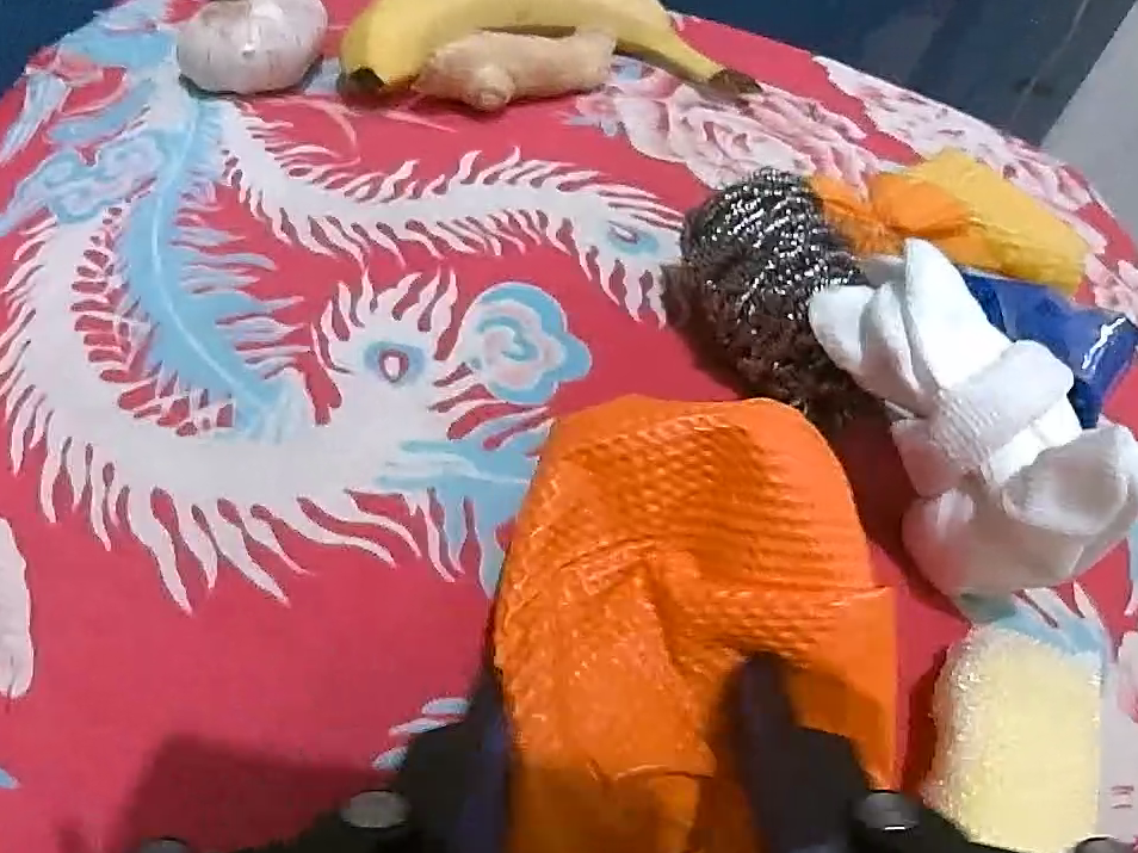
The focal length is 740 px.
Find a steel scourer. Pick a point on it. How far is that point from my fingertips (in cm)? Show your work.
Where the fingertips would meet: pixel (638, 672), depth ≈ 13.1 cm
Steel scourer: pixel (765, 273), depth ≈ 16.1 cm
Ahead = object depth - fingertip depth = 16.1 - 13.1 = 3.0 cm
Right of the fingertips ≈ 2.9 cm
Down from the fingertips ≈ -8.2 cm
Total distance = √(ahead² + right² + down²) = √(3.0² + 2.9² + (-8.2)²) = 9.2 cm
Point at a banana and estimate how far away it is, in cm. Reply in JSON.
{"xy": [514, 11], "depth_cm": 24.1}
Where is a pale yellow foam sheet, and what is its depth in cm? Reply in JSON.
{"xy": [1015, 739], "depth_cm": 12.6}
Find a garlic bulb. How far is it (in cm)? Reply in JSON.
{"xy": [252, 35], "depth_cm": 18.2}
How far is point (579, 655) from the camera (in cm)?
11.5
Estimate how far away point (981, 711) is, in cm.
12.6
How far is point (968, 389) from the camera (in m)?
0.137
